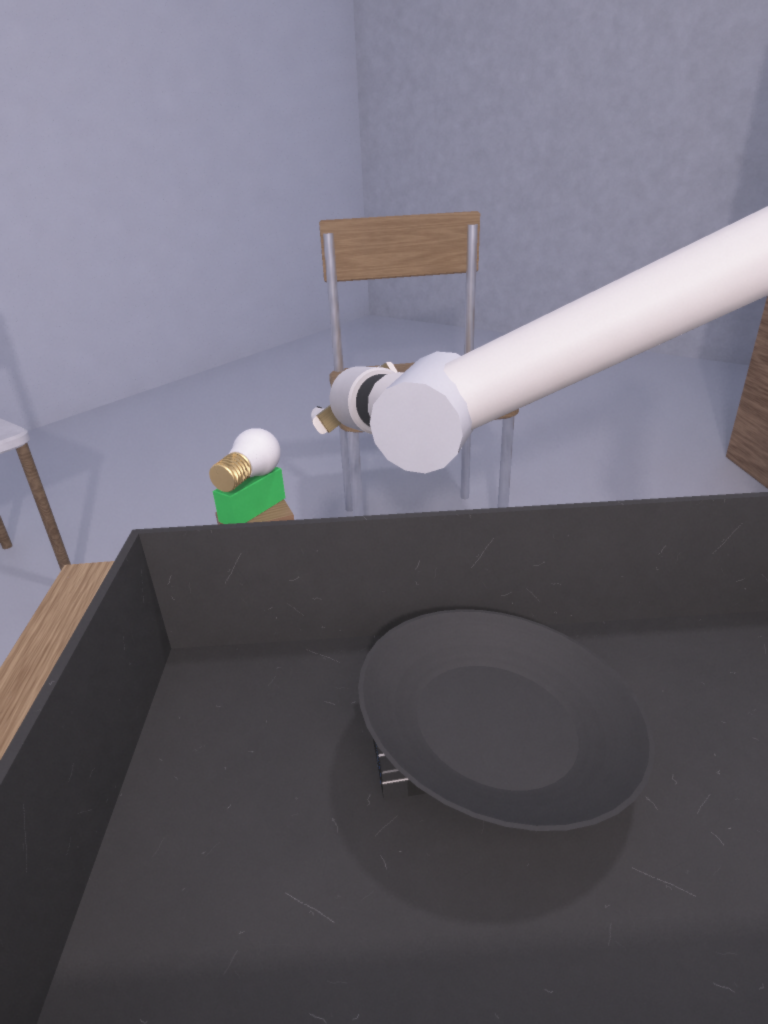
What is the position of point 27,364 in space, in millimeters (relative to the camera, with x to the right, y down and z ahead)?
(-1514, -626, 2644)

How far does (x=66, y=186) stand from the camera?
257.5cm

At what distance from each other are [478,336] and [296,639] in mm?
3480

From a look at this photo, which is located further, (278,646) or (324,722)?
(278,646)

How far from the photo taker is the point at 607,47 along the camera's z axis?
287.9cm

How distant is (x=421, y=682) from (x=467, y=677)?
0.036 meters

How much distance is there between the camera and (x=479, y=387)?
492mm

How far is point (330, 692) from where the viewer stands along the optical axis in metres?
0.485

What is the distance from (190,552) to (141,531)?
4.0 cm

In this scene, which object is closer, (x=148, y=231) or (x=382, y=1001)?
(x=382, y=1001)

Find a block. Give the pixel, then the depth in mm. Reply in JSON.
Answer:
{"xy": [250, 498], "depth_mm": 545}

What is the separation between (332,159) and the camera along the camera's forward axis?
369.6 centimetres

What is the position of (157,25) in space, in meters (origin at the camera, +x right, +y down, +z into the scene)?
(-0.978, -2.100, 2.688)

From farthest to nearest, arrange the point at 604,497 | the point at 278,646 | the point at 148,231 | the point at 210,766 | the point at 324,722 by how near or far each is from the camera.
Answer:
the point at 148,231 → the point at 604,497 → the point at 278,646 → the point at 324,722 → the point at 210,766

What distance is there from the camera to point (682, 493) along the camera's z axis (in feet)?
6.602

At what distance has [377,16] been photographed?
11.323ft

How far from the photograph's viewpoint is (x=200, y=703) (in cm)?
48.1

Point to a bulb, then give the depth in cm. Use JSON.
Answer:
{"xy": [246, 459], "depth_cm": 51.9}

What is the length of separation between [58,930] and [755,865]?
1.271 ft
